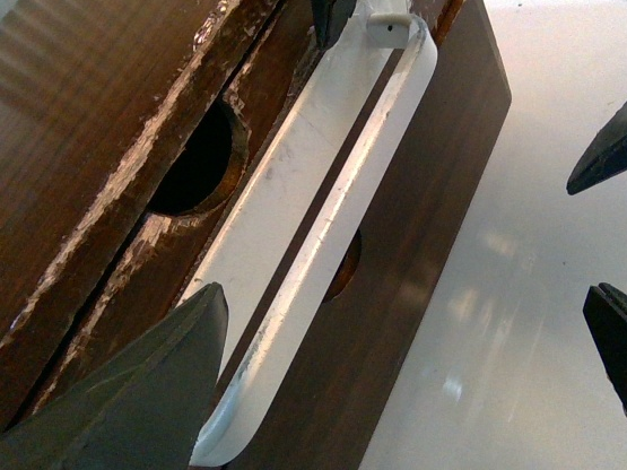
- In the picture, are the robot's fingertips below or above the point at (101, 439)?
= above
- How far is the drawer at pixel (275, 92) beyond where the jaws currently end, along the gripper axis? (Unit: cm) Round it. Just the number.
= 7
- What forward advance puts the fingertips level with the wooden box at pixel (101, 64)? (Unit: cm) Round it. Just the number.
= 7
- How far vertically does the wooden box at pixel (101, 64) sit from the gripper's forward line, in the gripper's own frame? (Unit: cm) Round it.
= up 4
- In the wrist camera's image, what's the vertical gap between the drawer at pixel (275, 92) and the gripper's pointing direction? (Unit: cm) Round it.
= up 3
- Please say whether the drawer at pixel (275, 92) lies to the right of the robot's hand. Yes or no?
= no
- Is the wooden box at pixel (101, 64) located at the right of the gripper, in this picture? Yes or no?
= no
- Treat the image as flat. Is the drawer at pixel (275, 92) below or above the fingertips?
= above
